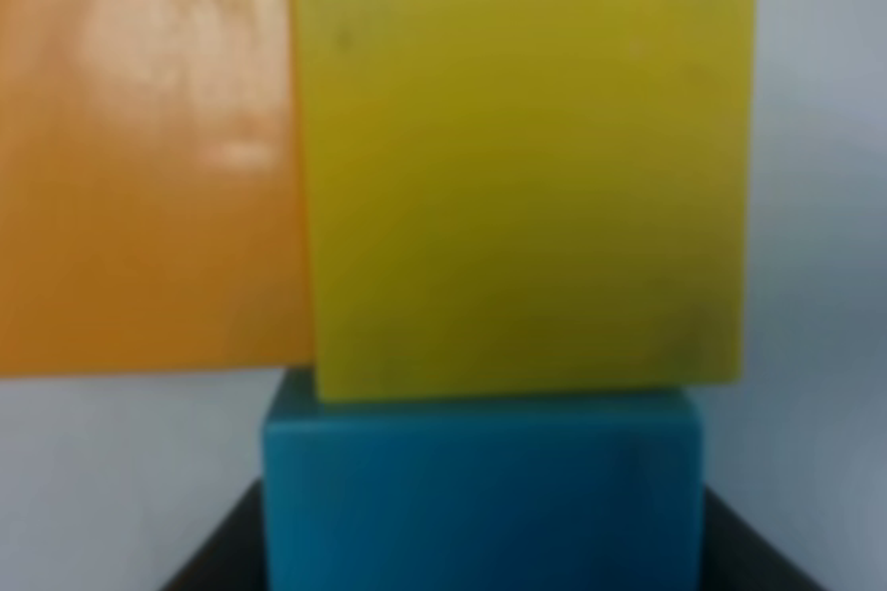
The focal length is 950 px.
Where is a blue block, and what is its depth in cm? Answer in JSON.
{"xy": [487, 526], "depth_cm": 9.0}
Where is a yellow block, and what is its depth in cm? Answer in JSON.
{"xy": [526, 116], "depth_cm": 8.4}
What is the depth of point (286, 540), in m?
0.090
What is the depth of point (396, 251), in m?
0.086
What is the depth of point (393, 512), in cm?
8.9
